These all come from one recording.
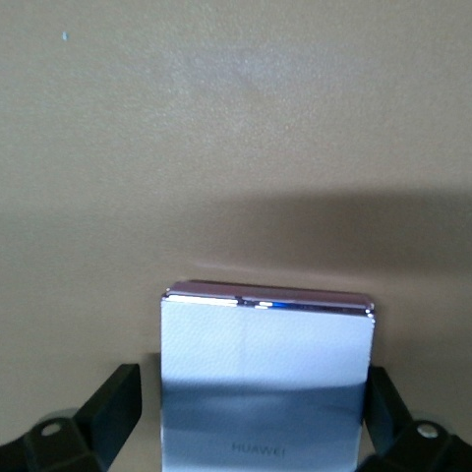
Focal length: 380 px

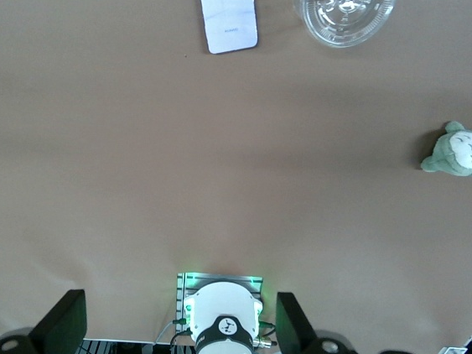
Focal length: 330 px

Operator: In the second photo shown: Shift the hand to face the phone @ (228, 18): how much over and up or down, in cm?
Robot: 4.7cm to the right and 26.1cm up
